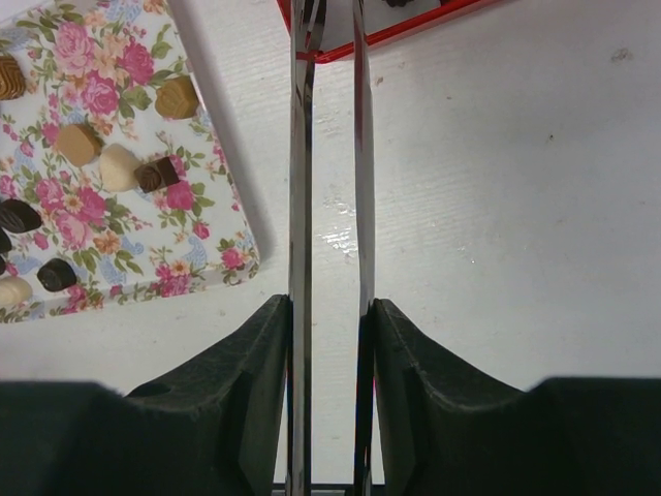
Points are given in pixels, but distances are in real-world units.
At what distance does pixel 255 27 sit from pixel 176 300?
0.734 ft

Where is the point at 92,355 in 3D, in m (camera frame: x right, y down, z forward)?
(-0.228, 0.104, 0.432)

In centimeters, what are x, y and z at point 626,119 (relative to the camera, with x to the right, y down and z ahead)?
(16.7, -7.2, 24.7)

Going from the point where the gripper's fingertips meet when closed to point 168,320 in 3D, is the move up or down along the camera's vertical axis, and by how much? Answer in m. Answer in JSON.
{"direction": "down", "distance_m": 0.045}

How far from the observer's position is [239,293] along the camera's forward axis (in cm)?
36.1

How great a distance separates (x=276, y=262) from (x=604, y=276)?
22.5cm

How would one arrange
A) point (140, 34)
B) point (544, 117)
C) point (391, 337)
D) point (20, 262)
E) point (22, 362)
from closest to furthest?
point (391, 337) → point (544, 117) → point (140, 34) → point (20, 262) → point (22, 362)

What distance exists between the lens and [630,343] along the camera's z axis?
11.72 inches

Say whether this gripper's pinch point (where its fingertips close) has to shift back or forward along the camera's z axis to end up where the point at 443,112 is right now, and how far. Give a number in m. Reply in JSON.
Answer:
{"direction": "forward", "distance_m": 0.120}

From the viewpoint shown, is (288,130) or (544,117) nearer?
(544,117)

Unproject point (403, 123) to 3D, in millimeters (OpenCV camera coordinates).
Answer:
(45, -77, 277)

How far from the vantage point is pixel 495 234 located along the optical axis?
0.29 m

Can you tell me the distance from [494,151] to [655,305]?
14.7cm

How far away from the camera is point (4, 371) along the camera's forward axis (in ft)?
1.56

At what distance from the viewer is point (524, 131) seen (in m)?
0.26

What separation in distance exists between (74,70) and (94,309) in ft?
0.67

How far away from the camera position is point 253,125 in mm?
301

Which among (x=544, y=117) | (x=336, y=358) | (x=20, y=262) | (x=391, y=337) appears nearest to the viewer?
(x=391, y=337)

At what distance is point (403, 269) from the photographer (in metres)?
0.32

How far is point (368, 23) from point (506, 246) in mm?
163

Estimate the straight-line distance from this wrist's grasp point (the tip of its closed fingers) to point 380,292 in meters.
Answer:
0.18

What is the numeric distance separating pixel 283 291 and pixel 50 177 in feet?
0.67

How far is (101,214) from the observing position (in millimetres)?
357

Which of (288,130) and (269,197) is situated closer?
(288,130)

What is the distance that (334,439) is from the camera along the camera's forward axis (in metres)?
0.40

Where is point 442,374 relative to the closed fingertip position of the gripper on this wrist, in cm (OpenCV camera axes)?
(2.1, 0.5, -6.8)

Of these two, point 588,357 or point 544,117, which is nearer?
point 544,117
